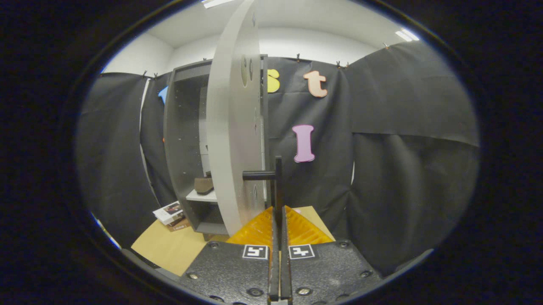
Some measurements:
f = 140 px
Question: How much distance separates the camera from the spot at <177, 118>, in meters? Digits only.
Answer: 0.454

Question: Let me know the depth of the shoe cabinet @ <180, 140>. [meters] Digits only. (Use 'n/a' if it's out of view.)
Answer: 0.493

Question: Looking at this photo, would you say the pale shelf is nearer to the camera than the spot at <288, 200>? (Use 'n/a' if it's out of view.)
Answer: yes

